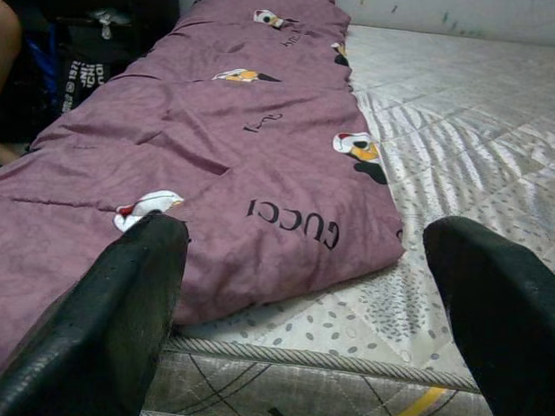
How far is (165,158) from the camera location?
48.4cm

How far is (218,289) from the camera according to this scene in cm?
28.5

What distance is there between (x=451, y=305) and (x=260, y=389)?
0.253m

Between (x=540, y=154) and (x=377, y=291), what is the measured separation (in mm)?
473

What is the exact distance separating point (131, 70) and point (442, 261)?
833 mm

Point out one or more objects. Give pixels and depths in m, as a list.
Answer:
- purple blanket (263, 165): 0.396 m

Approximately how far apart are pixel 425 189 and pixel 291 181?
245 mm

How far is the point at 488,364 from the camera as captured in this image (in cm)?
7.5

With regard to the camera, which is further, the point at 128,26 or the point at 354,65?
the point at 128,26

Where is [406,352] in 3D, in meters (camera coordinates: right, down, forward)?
(0.111, 0.125, 0.315)

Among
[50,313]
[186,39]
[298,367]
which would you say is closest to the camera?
[50,313]

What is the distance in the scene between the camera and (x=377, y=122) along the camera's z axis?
68.3 cm

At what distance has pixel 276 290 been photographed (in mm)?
313

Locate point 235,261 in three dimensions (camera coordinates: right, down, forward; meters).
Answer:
(-0.033, 0.043, 0.292)

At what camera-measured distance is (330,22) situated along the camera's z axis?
44.15 inches

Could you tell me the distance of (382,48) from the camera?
1094 millimetres

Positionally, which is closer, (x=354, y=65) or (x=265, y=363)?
(x=265, y=363)

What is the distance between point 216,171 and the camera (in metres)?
0.475
